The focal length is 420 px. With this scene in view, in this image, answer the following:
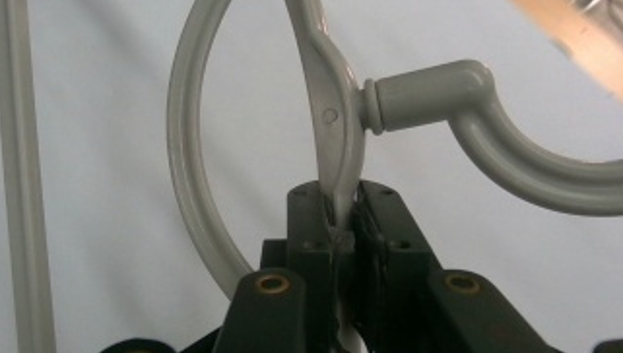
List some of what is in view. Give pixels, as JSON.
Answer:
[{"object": "hanger", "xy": [334, 146]}]

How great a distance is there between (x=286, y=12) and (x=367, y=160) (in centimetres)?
11.4

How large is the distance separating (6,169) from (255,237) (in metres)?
0.12

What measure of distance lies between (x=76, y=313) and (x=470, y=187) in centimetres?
21.9

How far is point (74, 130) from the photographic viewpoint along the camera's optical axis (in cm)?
20.7

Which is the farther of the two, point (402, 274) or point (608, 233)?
point (608, 233)

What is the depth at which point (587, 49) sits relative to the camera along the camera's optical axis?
1.270 feet

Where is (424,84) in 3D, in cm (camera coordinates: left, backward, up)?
(-2.4, -9.2, 2.0)

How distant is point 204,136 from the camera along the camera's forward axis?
22.4 cm

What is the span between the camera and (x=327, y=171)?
94 millimetres

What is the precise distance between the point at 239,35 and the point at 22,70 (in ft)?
0.39

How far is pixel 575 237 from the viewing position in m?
0.26

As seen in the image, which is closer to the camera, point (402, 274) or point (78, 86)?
point (402, 274)

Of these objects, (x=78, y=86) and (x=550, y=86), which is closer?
(x=78, y=86)

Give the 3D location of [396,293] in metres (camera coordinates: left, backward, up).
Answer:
(-0.015, -0.075, -0.021)

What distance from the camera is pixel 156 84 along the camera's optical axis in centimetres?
23.0

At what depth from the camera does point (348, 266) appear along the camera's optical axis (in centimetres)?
8.6

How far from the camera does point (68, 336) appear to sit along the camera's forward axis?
0.17 m
